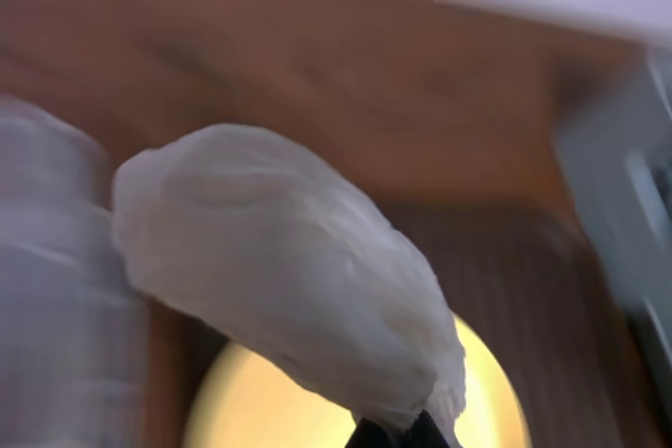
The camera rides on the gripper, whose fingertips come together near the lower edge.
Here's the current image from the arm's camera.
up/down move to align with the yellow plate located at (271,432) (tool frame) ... down by 12 cm
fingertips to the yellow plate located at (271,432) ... 18 cm
